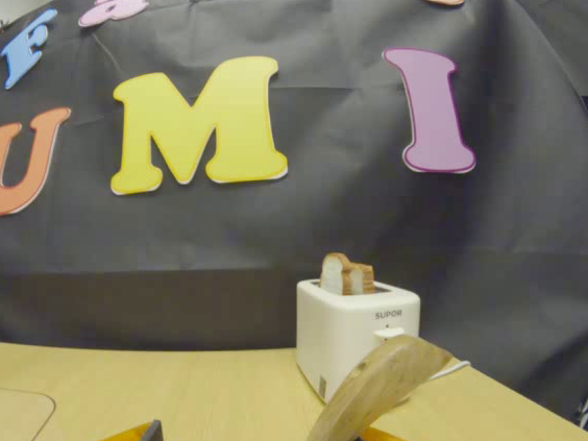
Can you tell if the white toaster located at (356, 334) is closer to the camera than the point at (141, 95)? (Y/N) Y
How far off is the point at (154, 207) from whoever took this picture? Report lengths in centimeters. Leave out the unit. 63.1
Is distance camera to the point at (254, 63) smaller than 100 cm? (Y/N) Y
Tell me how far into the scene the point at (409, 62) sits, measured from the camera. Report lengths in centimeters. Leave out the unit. 65.2
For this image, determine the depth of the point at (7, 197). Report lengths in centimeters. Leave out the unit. 65.0
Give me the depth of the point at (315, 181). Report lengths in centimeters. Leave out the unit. 62.5
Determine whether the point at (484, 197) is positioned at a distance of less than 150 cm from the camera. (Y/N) Y
